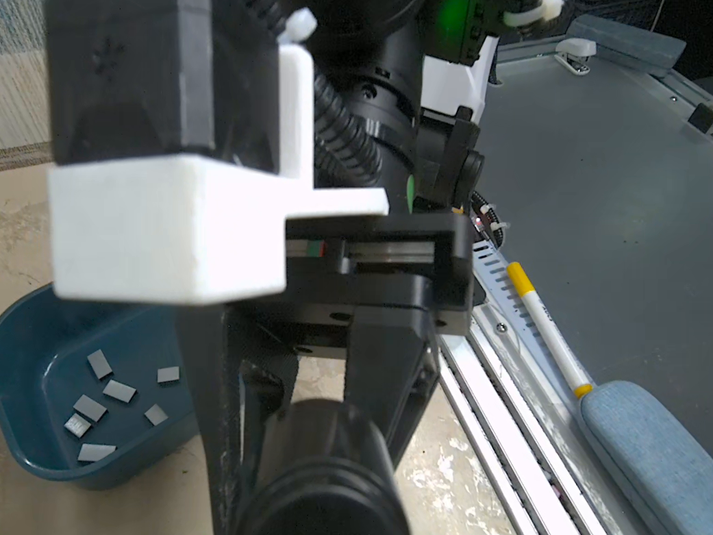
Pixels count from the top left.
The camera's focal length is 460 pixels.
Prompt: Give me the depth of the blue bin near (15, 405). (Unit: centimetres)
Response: ~30.9 cm

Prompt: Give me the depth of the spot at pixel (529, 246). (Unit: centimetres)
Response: ~53.2 cm

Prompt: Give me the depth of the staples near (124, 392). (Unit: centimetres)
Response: ~36.7 cm

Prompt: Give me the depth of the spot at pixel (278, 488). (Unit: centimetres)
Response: ~6.4 cm

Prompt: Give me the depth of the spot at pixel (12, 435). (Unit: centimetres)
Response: ~27.9 cm

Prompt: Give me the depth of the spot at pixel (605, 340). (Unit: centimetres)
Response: ~46.0 cm

